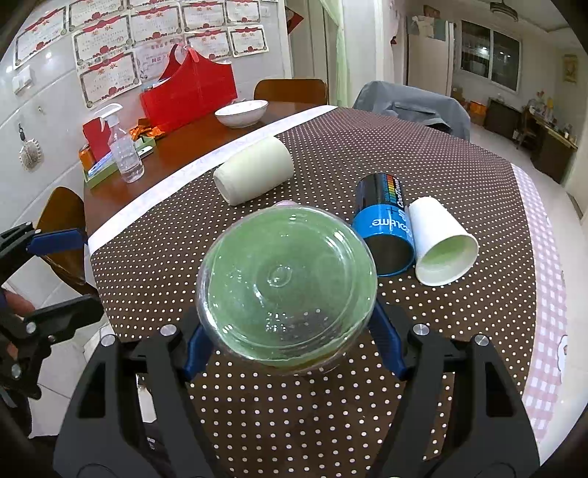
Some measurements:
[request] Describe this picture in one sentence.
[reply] A black and blue gripper holds a clear container with a green base over a table with a brown polka-dot cloth, where white cups and a dark can with a blue band also sit.
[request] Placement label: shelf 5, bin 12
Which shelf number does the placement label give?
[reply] The label gives shelf 5.
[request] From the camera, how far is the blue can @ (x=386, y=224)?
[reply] roughly 0.191 metres
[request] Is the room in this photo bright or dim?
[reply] The room is bright and evenly lit.
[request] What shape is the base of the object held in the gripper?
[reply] Round
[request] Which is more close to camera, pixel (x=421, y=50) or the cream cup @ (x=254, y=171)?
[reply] the cream cup @ (x=254, y=171)
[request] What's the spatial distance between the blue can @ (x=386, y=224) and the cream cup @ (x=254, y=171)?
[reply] roughly 0.188 metres
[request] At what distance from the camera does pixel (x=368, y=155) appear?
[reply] roughly 0.419 metres
